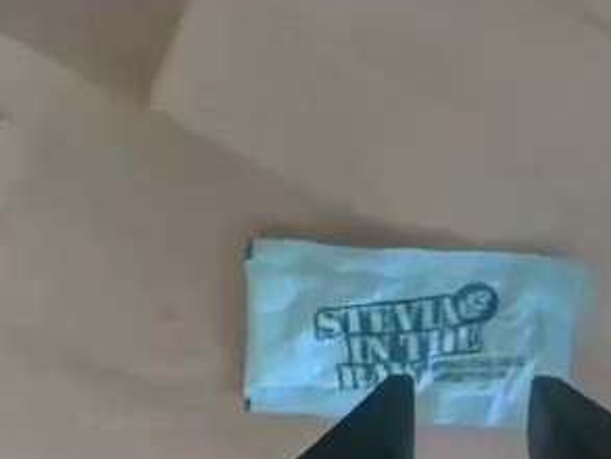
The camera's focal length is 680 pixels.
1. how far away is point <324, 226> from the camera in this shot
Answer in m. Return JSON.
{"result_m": 0.117}
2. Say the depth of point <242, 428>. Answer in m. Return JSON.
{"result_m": 0.129}
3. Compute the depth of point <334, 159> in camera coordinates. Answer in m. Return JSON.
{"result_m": 0.114}
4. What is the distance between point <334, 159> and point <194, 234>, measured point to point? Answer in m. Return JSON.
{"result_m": 0.028}
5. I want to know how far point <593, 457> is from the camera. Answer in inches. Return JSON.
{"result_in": 2.8}
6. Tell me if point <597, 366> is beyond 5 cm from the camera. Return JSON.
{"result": true}
